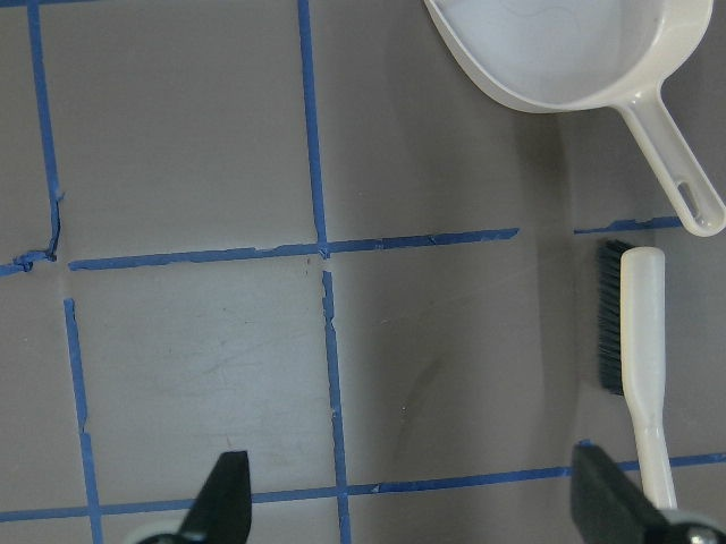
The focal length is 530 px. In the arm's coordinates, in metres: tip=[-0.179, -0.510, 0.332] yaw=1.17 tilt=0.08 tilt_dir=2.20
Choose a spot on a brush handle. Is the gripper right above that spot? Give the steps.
Brush handle: pixel (641, 263)
Going straight down, the gripper lands at: (368, 317)
Error right in the image ≈ 0.234 m
Error up in the image ≈ 0.047 m
Image right, in the arm's axes = (cos(yaw), sin(yaw)) = (cos(1.17), sin(1.17)) = (0.390, 0.921)
Image up, in the arm's axes = (-sin(yaw), cos(yaw)) = (-0.921, 0.390)
Move = error right × image right + error up × image up = 0.234 × (0.390, 0.921) + 0.047 × (-0.921, 0.390) = (0.048, 0.234) m
Target = tip + move = (-0.179, -0.510) + (0.048, 0.234) = (-0.131, -0.276) m
Length of the move = √(0.048² + 0.234²) = 0.239 m
Lined up (within 0.02 m)? 0.239 ≥ 0.02, so no
